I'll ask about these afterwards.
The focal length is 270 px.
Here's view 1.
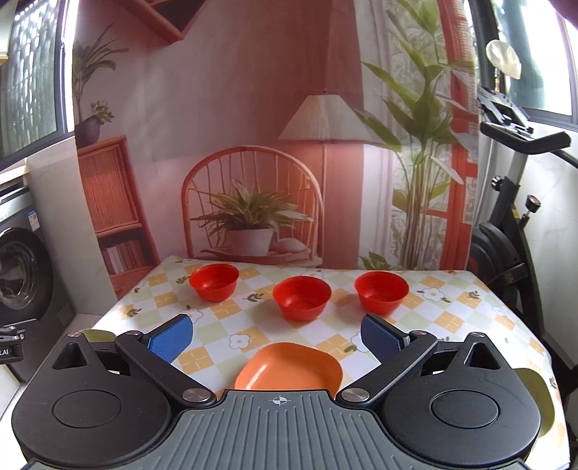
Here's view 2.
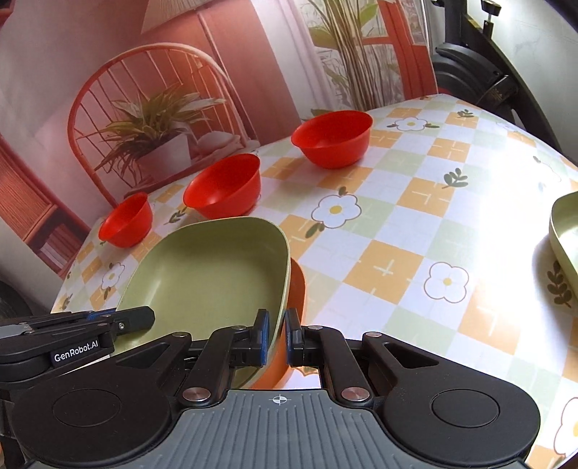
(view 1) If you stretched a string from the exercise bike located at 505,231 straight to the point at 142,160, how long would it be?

around 1162 millimeters

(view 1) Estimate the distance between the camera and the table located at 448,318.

around 479 millimeters

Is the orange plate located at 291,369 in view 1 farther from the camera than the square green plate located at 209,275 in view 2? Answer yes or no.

yes

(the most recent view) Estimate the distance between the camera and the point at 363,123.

around 342 millimeters

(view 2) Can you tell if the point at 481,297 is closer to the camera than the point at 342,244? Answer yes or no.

yes

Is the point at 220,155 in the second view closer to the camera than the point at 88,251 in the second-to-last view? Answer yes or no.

yes

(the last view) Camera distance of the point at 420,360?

around 70 millimeters

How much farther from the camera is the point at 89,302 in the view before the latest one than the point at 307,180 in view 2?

940 millimeters

